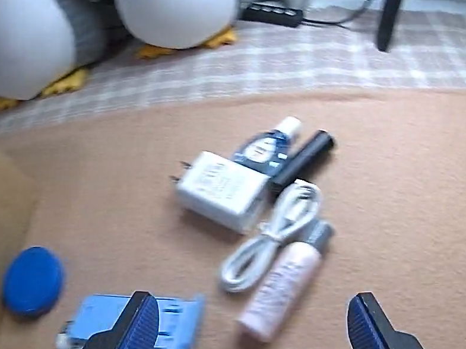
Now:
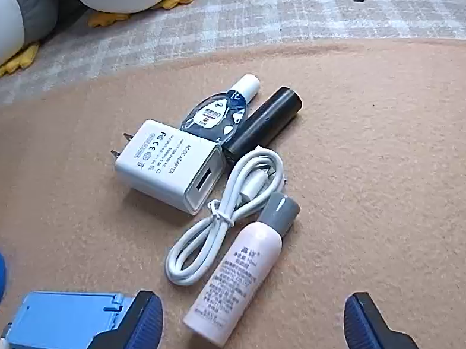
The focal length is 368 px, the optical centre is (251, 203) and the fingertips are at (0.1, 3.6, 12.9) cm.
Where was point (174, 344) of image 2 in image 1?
[224, 341]
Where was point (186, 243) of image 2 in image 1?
[238, 257]
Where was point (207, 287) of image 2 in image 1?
[259, 292]
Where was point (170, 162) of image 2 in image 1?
[226, 189]
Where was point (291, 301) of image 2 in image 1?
[325, 308]
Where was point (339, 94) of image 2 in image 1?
[367, 137]
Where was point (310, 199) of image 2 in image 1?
[341, 226]
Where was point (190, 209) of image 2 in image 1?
[242, 229]
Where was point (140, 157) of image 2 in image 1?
[199, 183]
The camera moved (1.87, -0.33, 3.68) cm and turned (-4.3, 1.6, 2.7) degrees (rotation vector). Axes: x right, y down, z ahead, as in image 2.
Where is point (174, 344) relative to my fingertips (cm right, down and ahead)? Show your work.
In image 1: (224, 341)
Lens distortion: too large to triangulate
Depth ≈ 15.5 cm
Right of the camera ≈ -3.5 cm
Down from the camera ≈ 6.3 cm
From the fingertips = (right, down, depth) - fingertips = (-3.5, 6.3, 15.5) - (0.1, 3.6, 12.9) = (-3.6, 2.7, 2.6) cm
Between the fingers? no
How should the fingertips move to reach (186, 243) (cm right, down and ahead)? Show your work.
In image 1: (238, 257)
Lens distortion: small
Without the rotation = (238, 257) rotated by (4.3, -1.6, -2.7) degrees = (230, 230)
Parallax in x = 230 - 186 = 44 px
Pixels from centre = 230 - 251 = -21 px
Depth = (focal length × move right - pixels from centre × move ahead) / parallax = (368 × 1.87 - (-21) × 3.68) / 44 = (688.16 - (-77.28)) / 44 = 765.44 / 44 = 17.4 cm
Right of the camera = (x - centre x) × depth / focal length = (186 - 251) × 17.4 / 368 = -3.1 cm
Down from the camera = (y - centre y) × depth / focal length = (243 - 203) × 17.4 / 368 = 1.9 cm
From the fingertips = (right, down, depth) - fingertips = (-3.1, 1.9, 17.4) - (0.1, 3.6, 12.9) = (-3.2, -1.7, 4.5) cm
Between the fingers? no
